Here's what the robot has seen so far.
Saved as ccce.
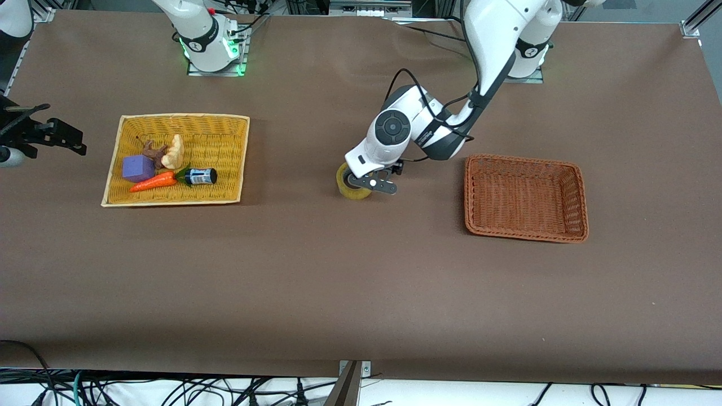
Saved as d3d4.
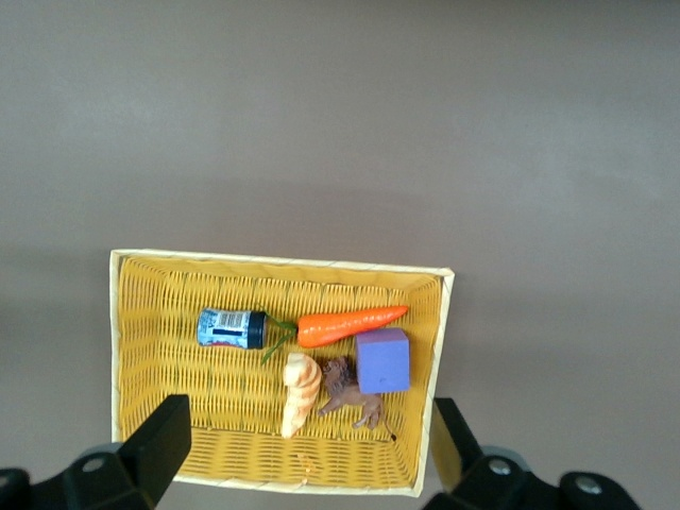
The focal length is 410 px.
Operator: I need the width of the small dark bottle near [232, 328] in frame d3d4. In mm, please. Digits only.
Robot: 42
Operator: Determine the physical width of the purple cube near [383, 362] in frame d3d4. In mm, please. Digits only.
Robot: 63
